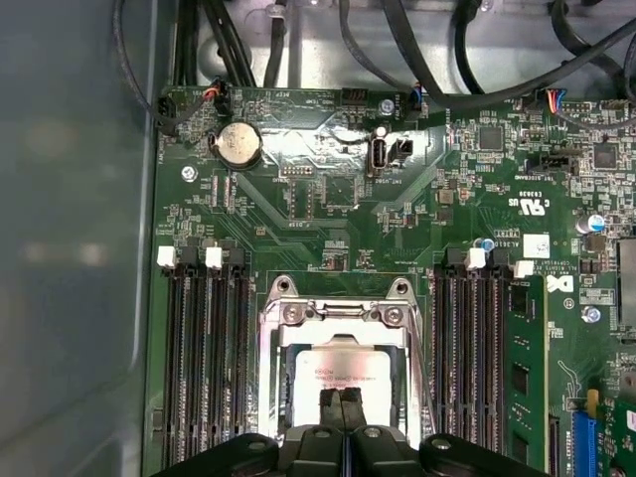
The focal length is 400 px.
[INFO] sensor-to-spot at (586, 329) distance: 189 mm.
[INFO] the spot at (148, 55) depth estimate: 183 mm.
[INFO] cpu pixel: (333, 371)
